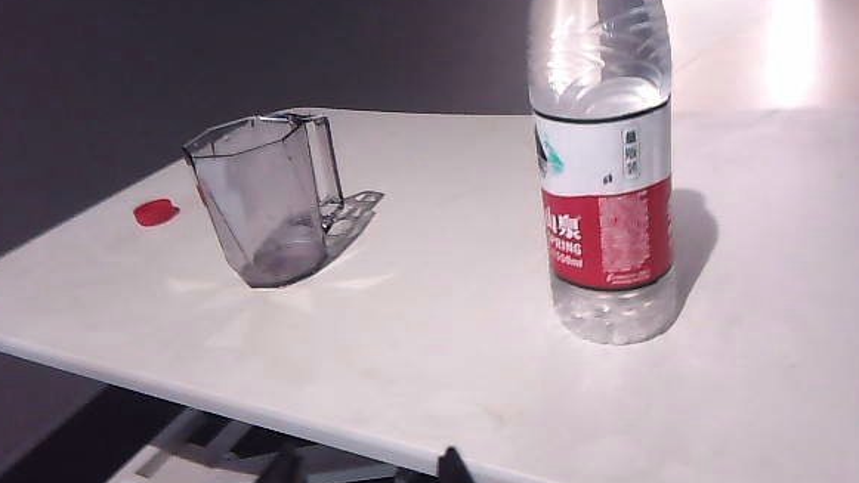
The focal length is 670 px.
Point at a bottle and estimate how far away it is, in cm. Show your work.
Position in the image: (598, 48)
Opposite edges: (530, 103), (668, 99)
Size in the image = √((668 − 530)² + (103 − 99)²) = 138 px
Actual size ≈ 6.1 cm
Distance from the camera = focal length × actual size / size in the image = 670 × 6.1 / 138 = 29.6 cm
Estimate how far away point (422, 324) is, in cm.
40.0
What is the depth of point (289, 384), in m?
0.370
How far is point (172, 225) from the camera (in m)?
0.599
